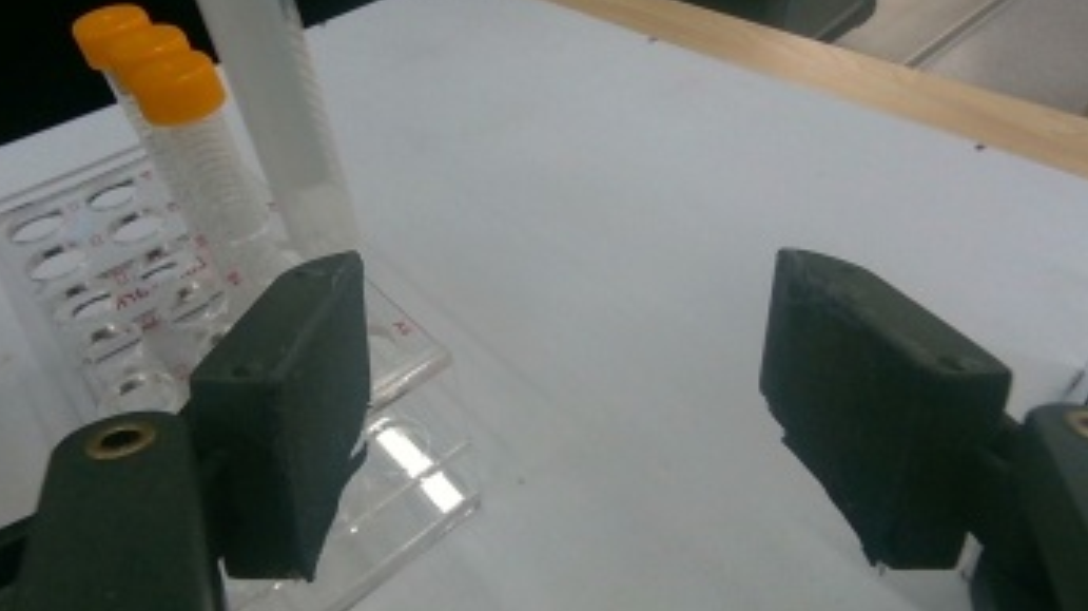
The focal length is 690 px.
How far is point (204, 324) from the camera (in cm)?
18.2
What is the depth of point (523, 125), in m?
0.375
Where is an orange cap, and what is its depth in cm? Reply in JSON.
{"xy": [175, 87], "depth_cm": 16.9}
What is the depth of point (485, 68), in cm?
42.6
